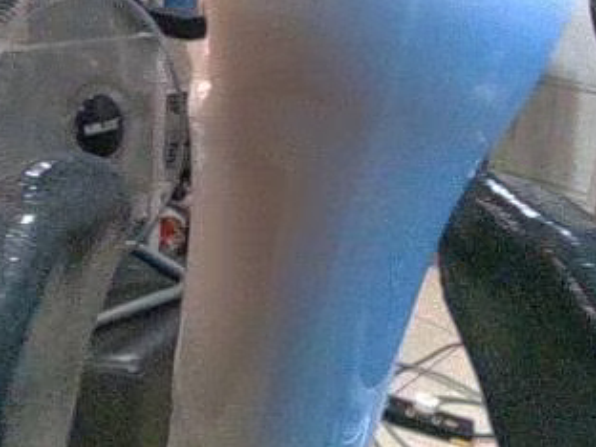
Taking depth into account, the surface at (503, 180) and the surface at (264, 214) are 3.0 centimeters apart.
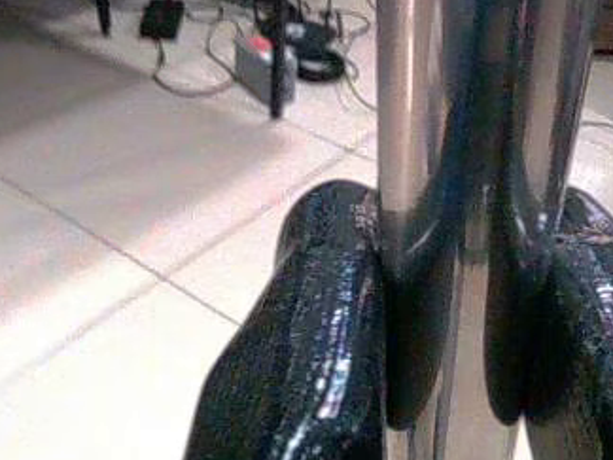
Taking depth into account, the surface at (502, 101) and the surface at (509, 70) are 0.3 centimeters apart.
